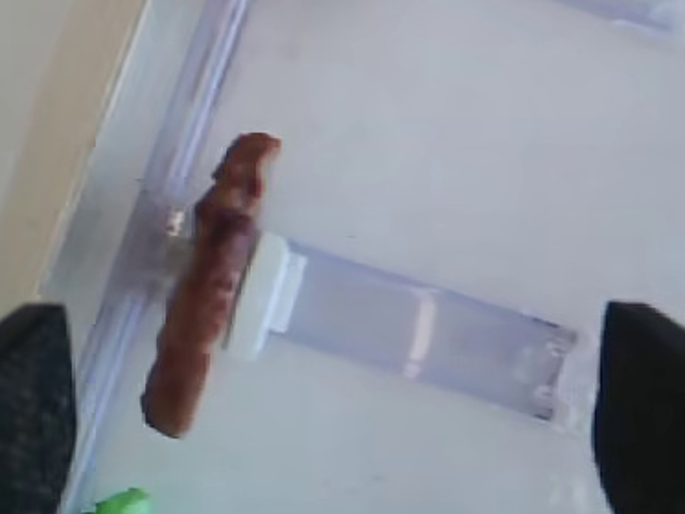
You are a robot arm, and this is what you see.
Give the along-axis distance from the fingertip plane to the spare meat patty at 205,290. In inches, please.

3.7 in

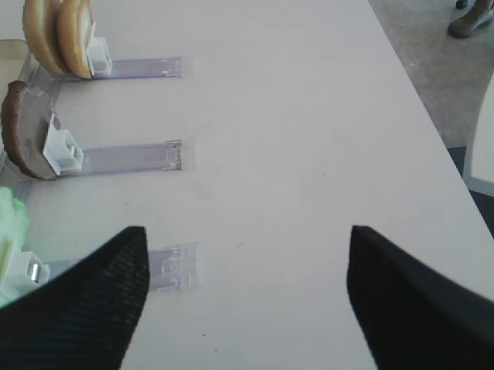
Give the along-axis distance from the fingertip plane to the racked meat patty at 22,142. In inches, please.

7.8 in

